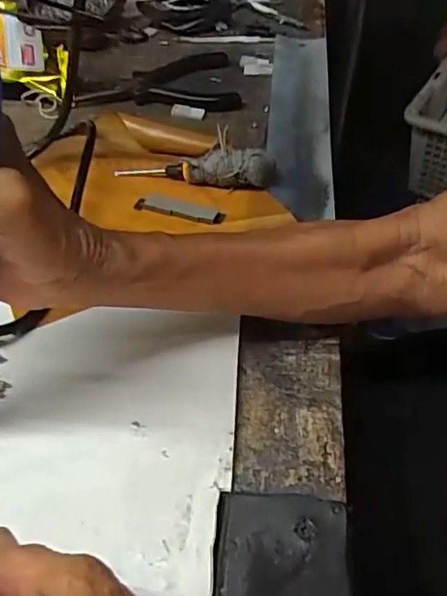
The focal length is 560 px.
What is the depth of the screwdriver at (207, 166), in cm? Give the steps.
Edges: (114, 172), (277, 172)
Real size across the line of sight ≈ 12.2 cm
Apparent size = 277 − 114 = 163 px
Depth = focal length × real size / apparent size = 560 × 12.2 / 163 = 41.9 cm
